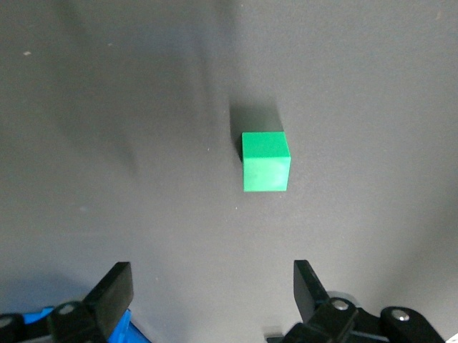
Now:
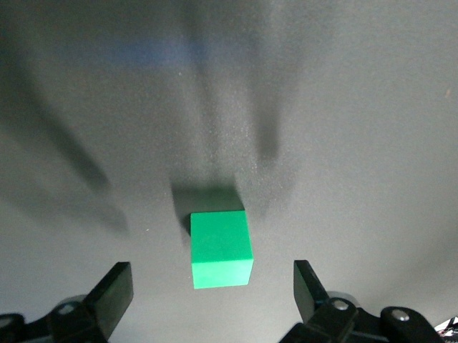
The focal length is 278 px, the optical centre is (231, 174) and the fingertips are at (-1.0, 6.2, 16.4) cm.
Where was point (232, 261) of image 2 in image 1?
[274, 158]
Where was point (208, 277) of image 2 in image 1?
[255, 176]
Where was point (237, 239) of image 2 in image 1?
[278, 147]
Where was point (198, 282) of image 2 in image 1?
[247, 182]
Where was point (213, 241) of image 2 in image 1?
[259, 149]
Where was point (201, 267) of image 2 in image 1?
[250, 162]
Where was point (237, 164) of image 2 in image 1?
[277, 85]
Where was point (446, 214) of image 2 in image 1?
out of view
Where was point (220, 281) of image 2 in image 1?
[265, 182]
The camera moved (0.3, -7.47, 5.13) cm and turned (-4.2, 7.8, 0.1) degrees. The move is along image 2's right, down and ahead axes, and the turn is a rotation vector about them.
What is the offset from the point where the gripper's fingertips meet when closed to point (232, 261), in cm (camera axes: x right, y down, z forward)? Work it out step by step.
In image 1: (274, 158)
Lens distortion: small
With the camera's turn undone = (274, 158) rotated by (4.2, -7.8, -0.1) degrees = (236, 138)
Shift in y = 138 - 261 = -123 px
Pixels from centre = 138 - 174 = -36 px
Depth = (focal length · move down - pixels from centre · move ahead) / shift = (278 · (-7.47) - (-36) · 5.13) / (-123) = (-2076.66 - (-184.68)) / (-123) = -1891.98 / (-123) = 15.4 cm
Right of the camera = (x - centre x) · depth / focal length = (232 - 231) · 15.4 / 278 = 0.1 cm
Down from the camera = (y - centre y) · depth / focal length = (261 - 174) · 15.4 / 278 = 4.8 cm
Offset = (right, down, depth) - fingertips = (0.1, 4.8, 15.4) - (-1.0, 6.2, 16.4) = (1.1, -1.4, -1.0) cm
If I closed now, would that point be between the fingertips? maybe
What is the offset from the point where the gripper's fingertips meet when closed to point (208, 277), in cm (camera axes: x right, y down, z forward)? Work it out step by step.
In image 1: (255, 176)
Lens distortion: small
With the camera's turn undone = (255, 176) rotated by (4.2, -7.8, -0.1) degrees = (217, 156)
Shift in y = 156 - 277 = -121 px
Pixels from centre = 156 - 174 = -18 px
Depth = (focal length · move down - pixels from centre · move ahead) / shift = (278 · (-7.47) - (-18) · 5.13) / (-121) = (-2076.66 - (-92.34)) / (-121) = -1984.32 / (-121) = 16.4 cm
Right of the camera = (x - centre x) · depth / focal length = (208 - 231) · 16.4 / 278 = -1.4 cm
Down from the camera = (y - centre y) · depth / focal length = (277 - 174) · 16.4 / 278 = 6.1 cm
Offset = (right, down, depth) - fingertips = (-1.4, 6.1, 16.4) - (-1.0, 6.2, 16.4) = (-0.4, -0.1, 0.0) cm
If I closed now, would that point be between the fingertips? yes
